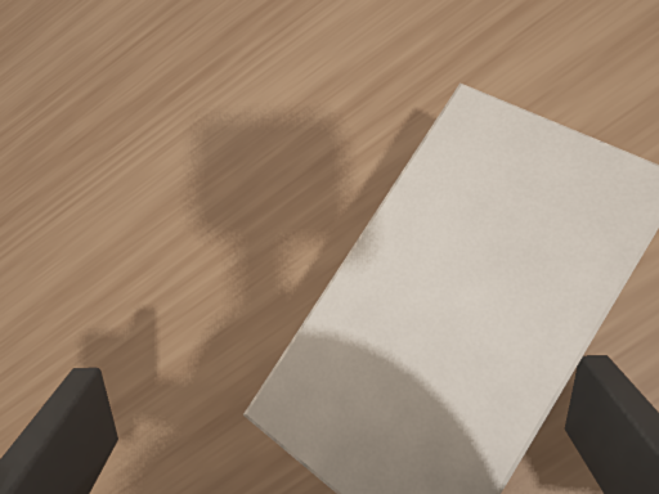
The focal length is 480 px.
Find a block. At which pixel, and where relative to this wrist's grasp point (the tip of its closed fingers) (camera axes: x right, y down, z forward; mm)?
(461, 305), offset (24, -21, -7)

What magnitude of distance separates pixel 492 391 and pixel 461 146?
0.052m

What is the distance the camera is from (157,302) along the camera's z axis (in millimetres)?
158

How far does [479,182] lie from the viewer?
0.103 m

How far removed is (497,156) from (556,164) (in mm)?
12

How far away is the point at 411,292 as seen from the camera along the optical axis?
101 mm

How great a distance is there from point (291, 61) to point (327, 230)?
0.065 meters

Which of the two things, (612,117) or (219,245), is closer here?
(612,117)

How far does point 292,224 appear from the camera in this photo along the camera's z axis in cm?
15.3

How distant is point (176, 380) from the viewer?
0.490ft

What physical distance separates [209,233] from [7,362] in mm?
85

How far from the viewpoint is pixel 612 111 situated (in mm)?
137

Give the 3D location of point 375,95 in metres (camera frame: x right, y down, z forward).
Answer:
(0.015, -0.049, 0.158)

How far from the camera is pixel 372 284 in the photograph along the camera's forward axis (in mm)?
103

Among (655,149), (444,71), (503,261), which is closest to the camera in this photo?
(503,261)

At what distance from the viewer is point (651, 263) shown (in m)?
0.124

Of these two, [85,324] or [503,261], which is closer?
[503,261]

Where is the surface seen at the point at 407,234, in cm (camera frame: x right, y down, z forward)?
(1.7, -0.3, 10.4)
